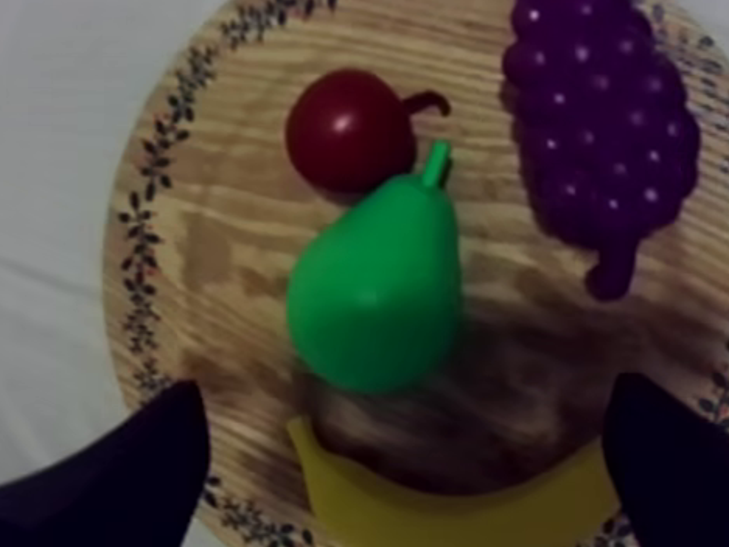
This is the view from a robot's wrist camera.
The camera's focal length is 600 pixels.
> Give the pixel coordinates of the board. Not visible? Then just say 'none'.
(x=213, y=240)
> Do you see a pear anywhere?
Yes.
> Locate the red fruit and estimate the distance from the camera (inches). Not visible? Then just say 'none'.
(x=344, y=128), 8.7 in
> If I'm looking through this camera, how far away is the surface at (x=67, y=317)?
About 12.9 in.
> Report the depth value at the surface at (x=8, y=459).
About 13.7 in.
